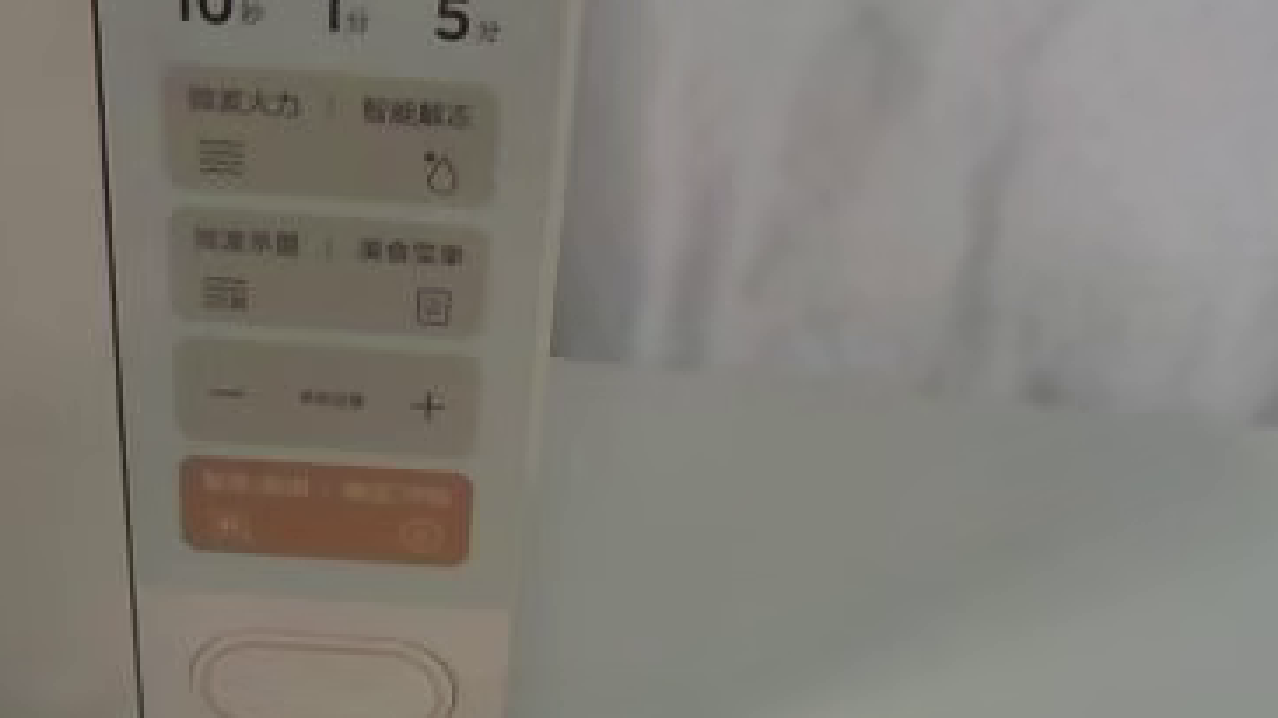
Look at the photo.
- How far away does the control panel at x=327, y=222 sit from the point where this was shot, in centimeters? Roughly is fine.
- Depth: 28 cm.
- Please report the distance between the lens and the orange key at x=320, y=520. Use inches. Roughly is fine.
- Somewhere near 12 in.
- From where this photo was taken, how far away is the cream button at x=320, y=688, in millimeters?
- It's about 339 mm away.
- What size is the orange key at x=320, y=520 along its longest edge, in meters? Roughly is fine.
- I'd put the orange key at x=320, y=520 at 0.07 m.
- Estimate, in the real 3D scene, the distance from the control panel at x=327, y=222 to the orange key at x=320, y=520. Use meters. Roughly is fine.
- Best guess: 0.07 m.
